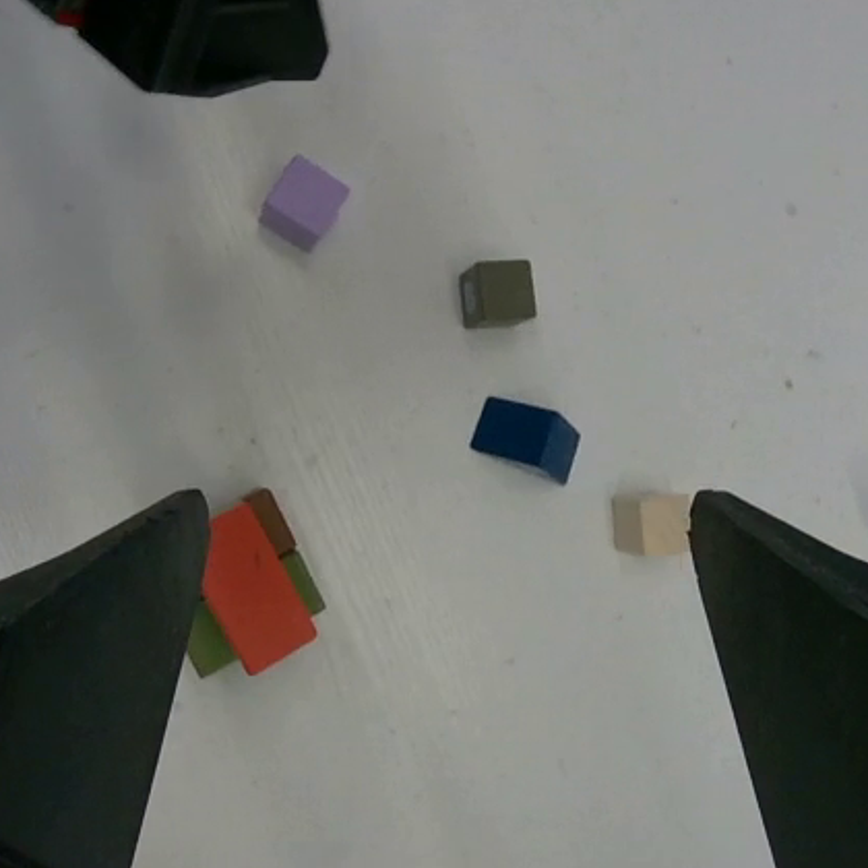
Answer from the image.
[request] Which would a vertical shutter slit moving right-to-left across the frame expose first, the purple cube at (306, 201) or the blue roof-shaped block at (525, 437)?
[reply] the blue roof-shaped block
[request] To move the view from the olive cube at (494, 292) over to the purple cube at (306, 201), should the camera pan left or right?
[reply] left
[request] If rows were numbered upward starting from the bottom edge, which of the red-orange bar at (259, 587) or the blue roof-shaped block at (525, 437) would be in a lower-numbered row?
[reply] the red-orange bar
[request] For an observer opposite the camera and looking at it, does the blue roof-shaped block at (525, 437) appear to the left of the red-orange bar at (259, 587)?
[reply] yes
[request] Measuring x from the photo's centre, increasing to the left, is the beige cube at (649, 521)'s horizontal error negative or positive?
[reply] negative
[request] After a horizontal flip of the image, would the beige cube at (649, 521) sit on the left side of the olive cube at (494, 292)?
[reply] yes
